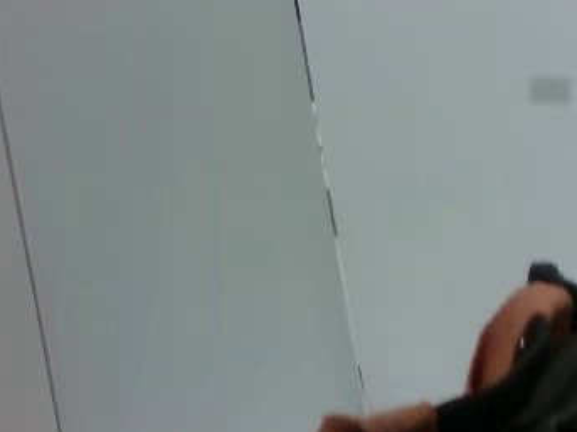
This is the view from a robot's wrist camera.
Taking depth into account, point (143, 167) and point (78, 412) are 17.8 centimetres apart.
Measured in 3D, the distance from point (111, 81) to point (204, 36) is 13.4 centimetres.
The camera sees point (84, 113) at a depth of 64.7 centimetres.
